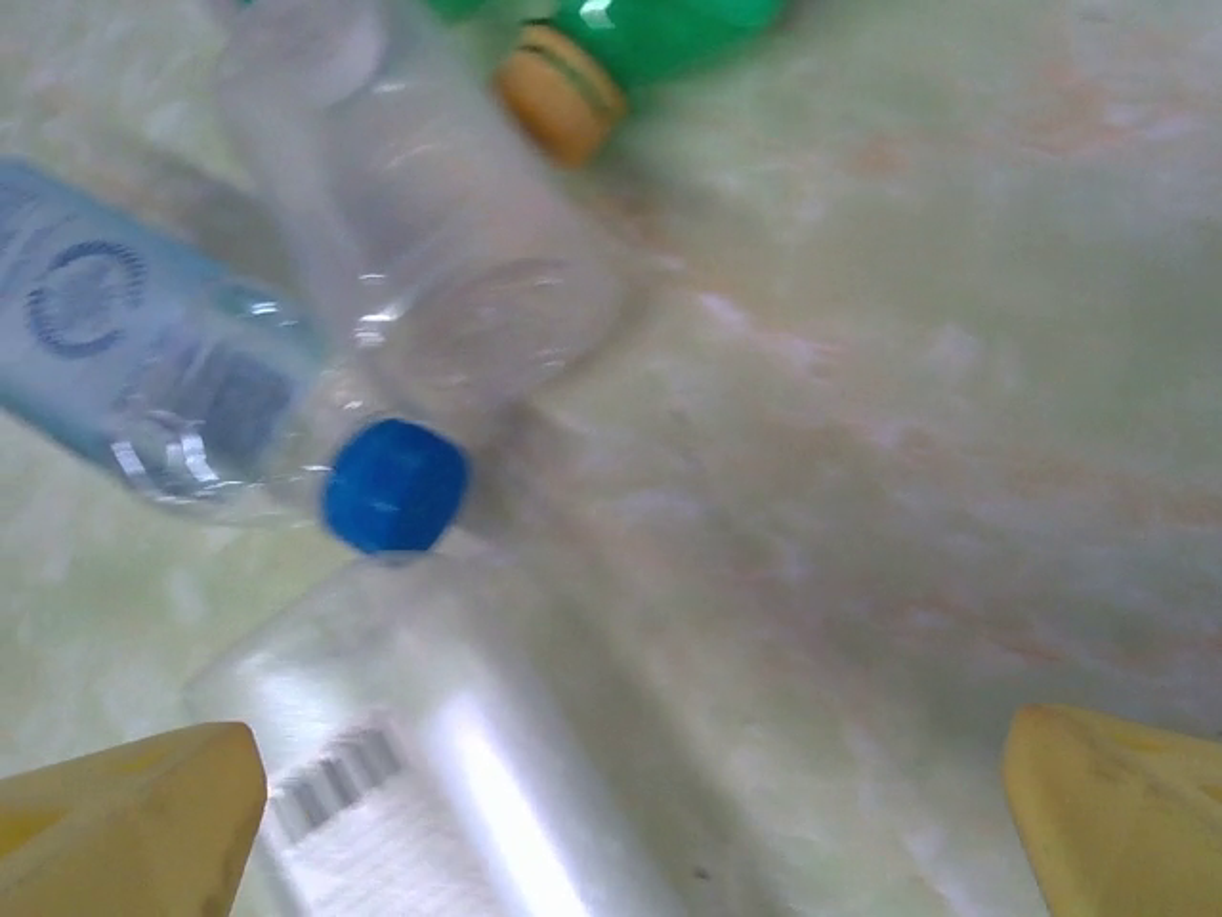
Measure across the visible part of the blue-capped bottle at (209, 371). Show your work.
Physical size ≈ 5.3 cm
Edge pixels: (144, 494), (257, 283)
Size in pixels = sqrt((257 - 144)^2 + (494 - 283)^2) = 239 px
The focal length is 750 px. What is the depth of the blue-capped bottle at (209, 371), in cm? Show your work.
Distance from the camera = focal length * physical size / size in pixels = 750 * 5.3 / 239 = 16.6 cm
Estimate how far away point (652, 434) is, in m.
0.195
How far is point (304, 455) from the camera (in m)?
0.168
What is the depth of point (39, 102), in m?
0.252
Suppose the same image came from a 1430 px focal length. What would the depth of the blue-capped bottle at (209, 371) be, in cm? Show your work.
Distance from the camera = focal length * physical size / size in pixels = 1430 * 5.3 / 239 = 31.7 cm
